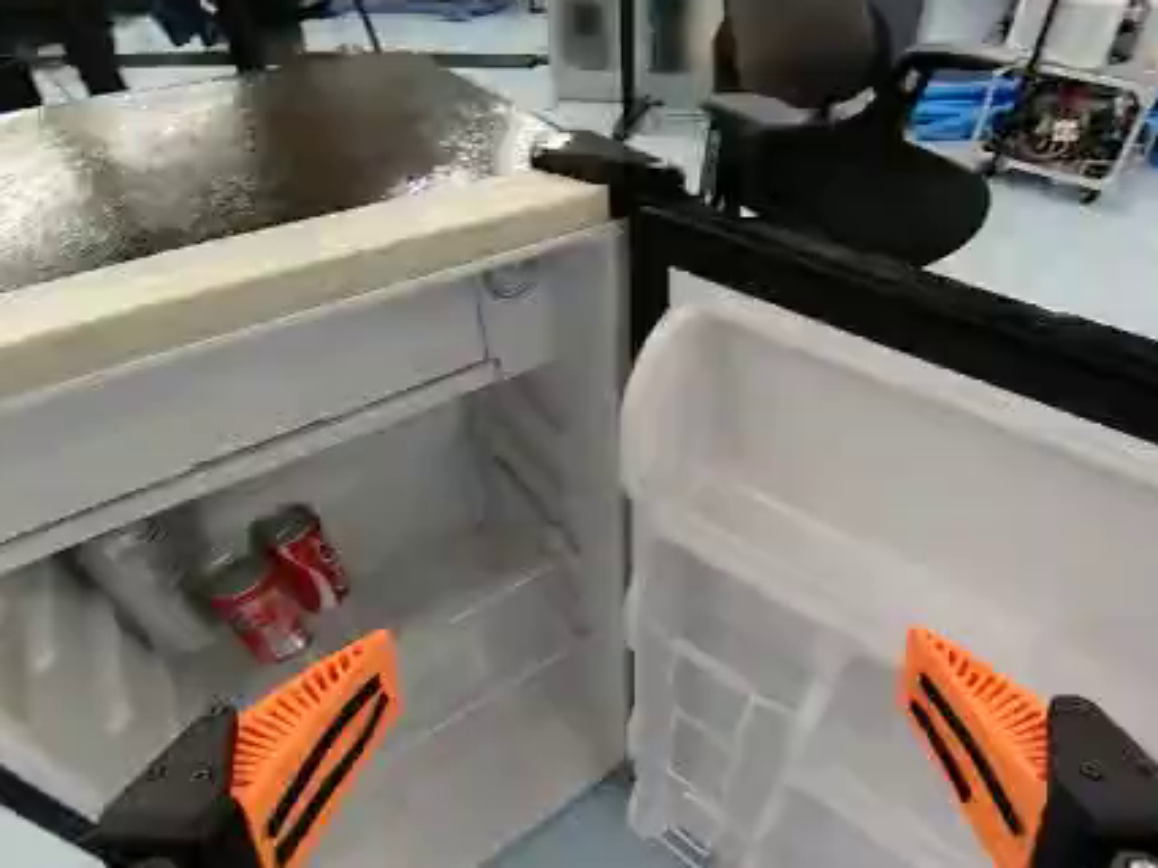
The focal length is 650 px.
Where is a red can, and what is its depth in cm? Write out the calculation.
Pixel: (288, 538)
Edge pixels: (277, 514), (327, 607)
Size in pixels = sqrt((327 - 277)**2 + (607 - 514)**2) = 106 px
True size ~ 10.2 cm
Distance = focal length * true size / size in pixels = 650 * 10.2 / 106 = 62.5 cm
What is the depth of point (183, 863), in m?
0.106
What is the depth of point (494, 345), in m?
0.489
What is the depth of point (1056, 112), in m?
2.398
